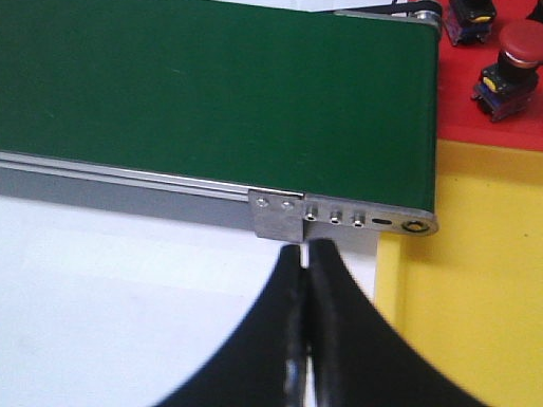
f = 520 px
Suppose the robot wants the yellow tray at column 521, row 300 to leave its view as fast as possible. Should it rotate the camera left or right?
left
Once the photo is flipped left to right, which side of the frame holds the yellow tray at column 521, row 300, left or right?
left
